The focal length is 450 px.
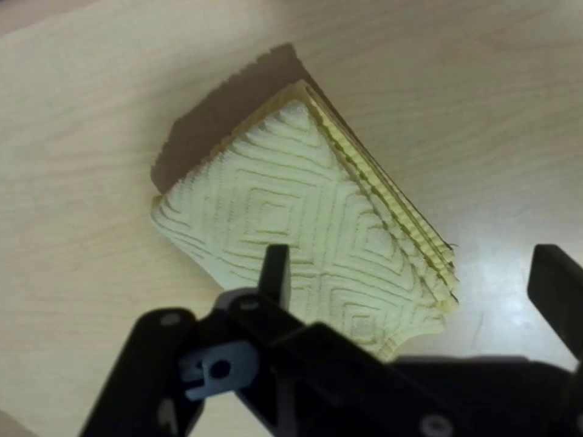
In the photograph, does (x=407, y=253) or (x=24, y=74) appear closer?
(x=407, y=253)

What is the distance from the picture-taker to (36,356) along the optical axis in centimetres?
49.6

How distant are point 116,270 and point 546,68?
0.391m

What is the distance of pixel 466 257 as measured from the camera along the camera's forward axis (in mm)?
341

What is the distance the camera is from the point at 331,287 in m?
0.331

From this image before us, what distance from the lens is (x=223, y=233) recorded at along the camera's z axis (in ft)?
1.049

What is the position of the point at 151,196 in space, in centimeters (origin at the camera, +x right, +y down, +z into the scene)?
(-11.9, -1.8, 39.4)

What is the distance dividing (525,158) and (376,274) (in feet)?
0.443

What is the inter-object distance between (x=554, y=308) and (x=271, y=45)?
0.857 feet

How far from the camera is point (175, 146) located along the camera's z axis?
371 millimetres

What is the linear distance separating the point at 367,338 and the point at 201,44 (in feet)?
0.839

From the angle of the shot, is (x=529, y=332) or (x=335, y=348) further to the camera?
(x=529, y=332)

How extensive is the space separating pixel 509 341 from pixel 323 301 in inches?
6.44

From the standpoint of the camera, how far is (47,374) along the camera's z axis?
502 mm

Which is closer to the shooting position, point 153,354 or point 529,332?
point 153,354

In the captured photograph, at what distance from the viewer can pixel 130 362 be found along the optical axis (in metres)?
0.095

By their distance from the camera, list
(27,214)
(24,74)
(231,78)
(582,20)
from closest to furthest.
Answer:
1. (582,20)
2. (231,78)
3. (24,74)
4. (27,214)

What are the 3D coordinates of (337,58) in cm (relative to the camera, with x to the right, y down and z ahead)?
(3.3, -11.3, 31.4)

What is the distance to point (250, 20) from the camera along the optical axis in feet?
1.051

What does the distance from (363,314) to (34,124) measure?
31.6 cm

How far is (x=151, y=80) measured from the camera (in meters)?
0.355

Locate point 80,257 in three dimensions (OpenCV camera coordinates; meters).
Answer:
(-0.196, 0.036, 0.435)

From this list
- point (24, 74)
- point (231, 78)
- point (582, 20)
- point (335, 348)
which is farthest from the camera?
point (24, 74)
